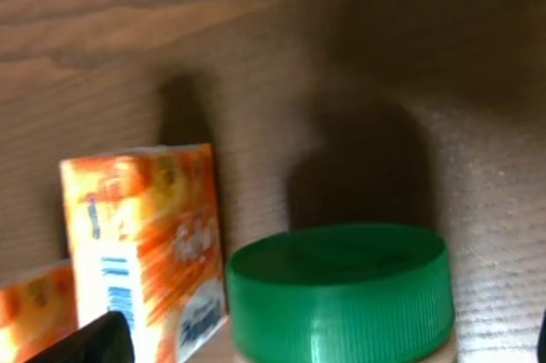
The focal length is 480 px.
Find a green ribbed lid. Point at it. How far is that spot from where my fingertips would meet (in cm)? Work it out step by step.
Where the fingertips would meet: pixel (325, 352), depth ≈ 9.5 cm
Green ribbed lid: pixel (342, 306), depth ≈ 11.2 cm
Forward = object depth - fingertip depth = 11.2 - 9.5 = 1.7 cm
Right of the fingertips ≈ 0.4 cm
Down from the fingertips ≈ -0.5 cm
Distance = sqrt(forward^2 + right^2 + down^2) = sqrt(1.7^2 + 0.4^2 + (-0.5)^2) = 1.8 cm
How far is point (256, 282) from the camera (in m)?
0.119
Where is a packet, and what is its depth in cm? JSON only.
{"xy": [137, 194], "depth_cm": 14.0}
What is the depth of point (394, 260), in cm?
12.5
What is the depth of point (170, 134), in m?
0.190
